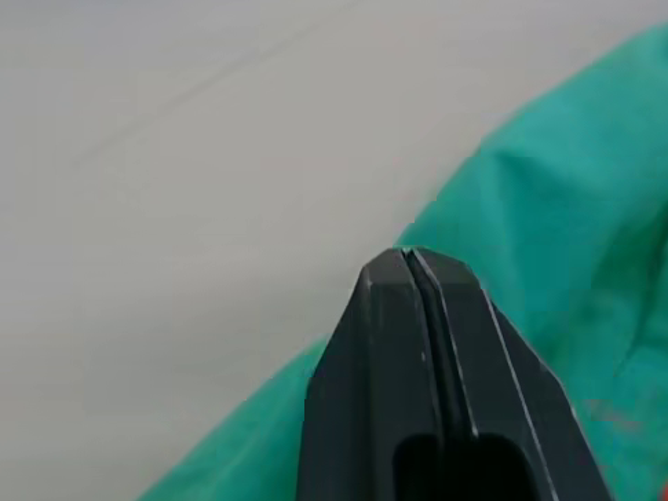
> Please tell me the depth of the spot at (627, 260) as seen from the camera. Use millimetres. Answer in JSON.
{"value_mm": 127}
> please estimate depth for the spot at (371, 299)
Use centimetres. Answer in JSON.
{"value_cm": 7.2}
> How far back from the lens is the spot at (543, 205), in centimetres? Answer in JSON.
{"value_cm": 12.3}
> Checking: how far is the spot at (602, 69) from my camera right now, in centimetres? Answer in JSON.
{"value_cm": 17.1}
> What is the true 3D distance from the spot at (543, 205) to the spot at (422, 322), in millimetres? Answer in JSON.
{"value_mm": 69}
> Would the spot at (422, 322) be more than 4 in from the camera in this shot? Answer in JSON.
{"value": false}
